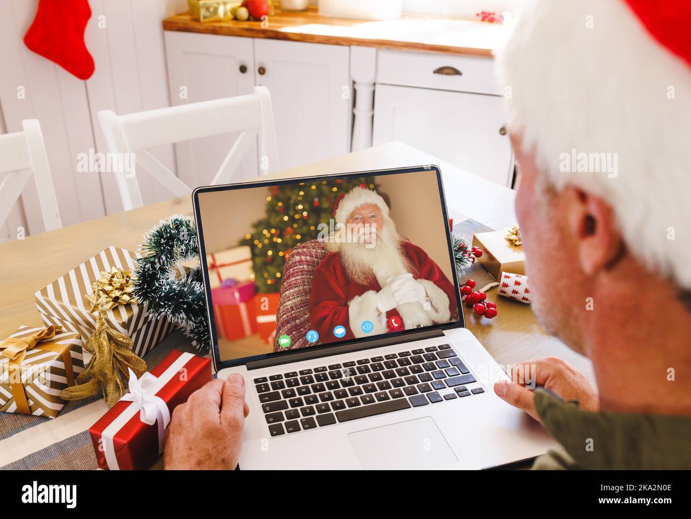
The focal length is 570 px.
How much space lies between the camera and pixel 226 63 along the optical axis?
8.44ft

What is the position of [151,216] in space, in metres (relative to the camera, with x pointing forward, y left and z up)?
(1.23, 0.42, 0.09)

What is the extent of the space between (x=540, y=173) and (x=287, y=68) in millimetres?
2343

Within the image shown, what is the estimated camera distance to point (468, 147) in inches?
94.5

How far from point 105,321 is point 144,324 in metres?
0.05

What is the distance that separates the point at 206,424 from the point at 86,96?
7.13 feet

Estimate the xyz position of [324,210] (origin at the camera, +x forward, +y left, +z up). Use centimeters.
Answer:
(84, 3, 7)

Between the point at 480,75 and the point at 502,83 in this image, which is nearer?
the point at 502,83

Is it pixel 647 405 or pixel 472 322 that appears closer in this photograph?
pixel 647 405

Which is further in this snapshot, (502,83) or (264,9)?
(264,9)

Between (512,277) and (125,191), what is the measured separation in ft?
3.13

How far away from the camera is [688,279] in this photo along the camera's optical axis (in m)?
0.28

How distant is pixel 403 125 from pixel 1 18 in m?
1.58

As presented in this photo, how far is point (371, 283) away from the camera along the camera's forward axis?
83cm

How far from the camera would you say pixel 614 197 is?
0.29m

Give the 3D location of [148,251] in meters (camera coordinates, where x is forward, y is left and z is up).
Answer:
(0.88, 0.31, 0.01)

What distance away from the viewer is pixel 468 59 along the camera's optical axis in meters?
2.23

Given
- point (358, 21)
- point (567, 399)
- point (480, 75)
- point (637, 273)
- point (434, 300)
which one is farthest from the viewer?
point (358, 21)

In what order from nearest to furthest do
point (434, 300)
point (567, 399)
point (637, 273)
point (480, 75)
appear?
point (637, 273)
point (567, 399)
point (434, 300)
point (480, 75)

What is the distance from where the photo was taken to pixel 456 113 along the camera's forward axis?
2355mm

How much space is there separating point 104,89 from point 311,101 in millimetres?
895

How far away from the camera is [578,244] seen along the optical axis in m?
0.32

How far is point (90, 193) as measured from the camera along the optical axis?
8.32 feet
